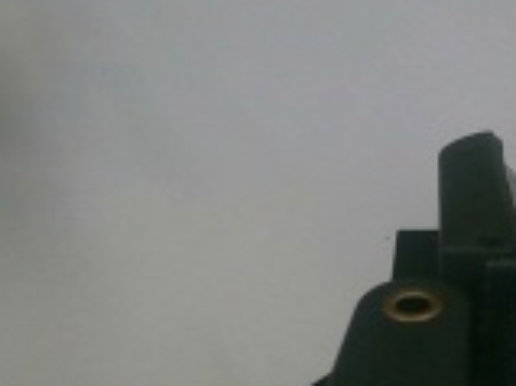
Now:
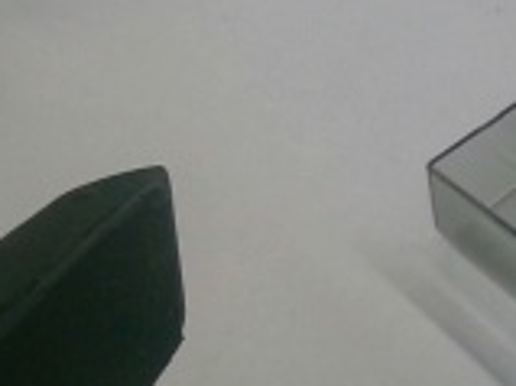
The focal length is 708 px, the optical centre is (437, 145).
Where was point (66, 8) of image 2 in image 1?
[194, 167]
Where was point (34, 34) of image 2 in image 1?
[152, 203]
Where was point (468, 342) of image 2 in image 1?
out of view
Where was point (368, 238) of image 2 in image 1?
out of view
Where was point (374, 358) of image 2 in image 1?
out of view
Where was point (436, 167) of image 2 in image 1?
out of view
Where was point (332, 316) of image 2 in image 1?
out of view
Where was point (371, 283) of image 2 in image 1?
out of view
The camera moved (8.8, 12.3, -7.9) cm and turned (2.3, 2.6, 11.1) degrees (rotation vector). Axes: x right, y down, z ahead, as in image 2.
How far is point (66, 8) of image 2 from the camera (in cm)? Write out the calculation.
In image 1: (194, 167)
Lens distortion: small
With the camera's turn undone = (194, 167) rotated by (-2.3, -2.6, -11.1) degrees = (169, 246)
Shift in y = 246 - 8 = 238 px
Pixels from centre = 246 - 145 = 101 px
Depth = (focal length × move down - pixels from centre × move ahead) / shift = (708 × 12.3 - 101 × (-7.9)) / 238 = (8708.4 - (-797.9)) / 238 = 9506.3 / 238 = 39.9 cm
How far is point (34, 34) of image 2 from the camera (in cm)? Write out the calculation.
In image 1: (152, 203)
Lens distortion: small
With the camera's turn undone = (152, 203) rotated by (-2.3, -2.6, -11.1) degrees = (132, 291)
Shift in y = 291 - 34 = 257 px
Pixels from centre = 291 - 145 = 146 px
Depth = (focal length × move down - pixels from centre × move ahead) / shift = (708 × 12.3 - 146 × (-7.9)) / 257 = (8708.4 - (-1153.4)) / 257 = 9861.8 / 257 = 38.4 cm
